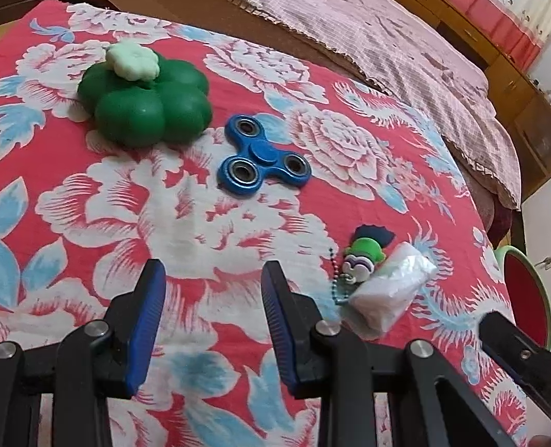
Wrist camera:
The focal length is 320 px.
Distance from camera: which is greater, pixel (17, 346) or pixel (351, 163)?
Pixel (351, 163) is the farther one.

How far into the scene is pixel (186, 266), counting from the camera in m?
That's 0.162 m.

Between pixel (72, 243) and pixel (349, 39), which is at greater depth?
Pixel (349, 39) is further.

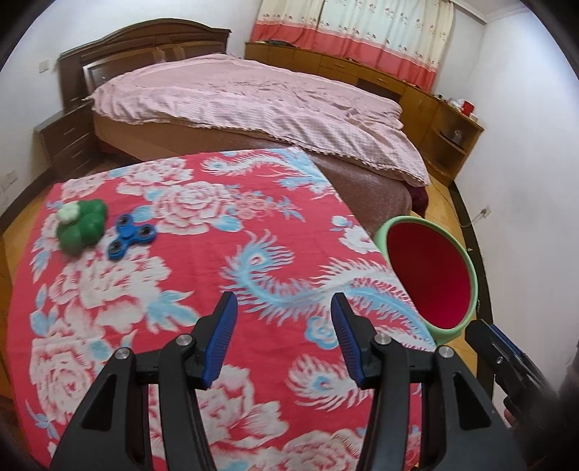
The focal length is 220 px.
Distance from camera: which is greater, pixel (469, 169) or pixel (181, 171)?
Pixel (469, 169) is the farther one.

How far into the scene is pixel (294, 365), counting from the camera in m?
That's 0.181 m.

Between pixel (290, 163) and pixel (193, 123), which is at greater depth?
Pixel (193, 123) is further.

